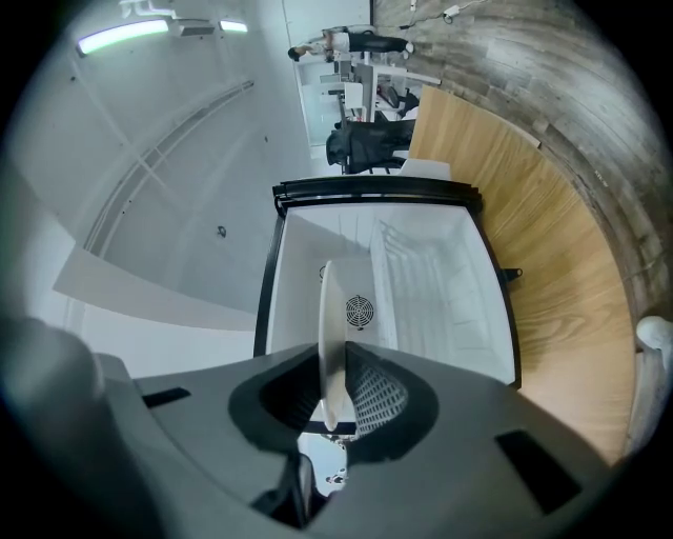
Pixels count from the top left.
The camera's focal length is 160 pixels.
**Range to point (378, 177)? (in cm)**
28.4 cm

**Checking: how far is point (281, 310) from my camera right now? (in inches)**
9.9 in

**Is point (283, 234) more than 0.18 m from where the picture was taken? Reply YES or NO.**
YES

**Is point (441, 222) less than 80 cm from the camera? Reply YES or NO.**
YES

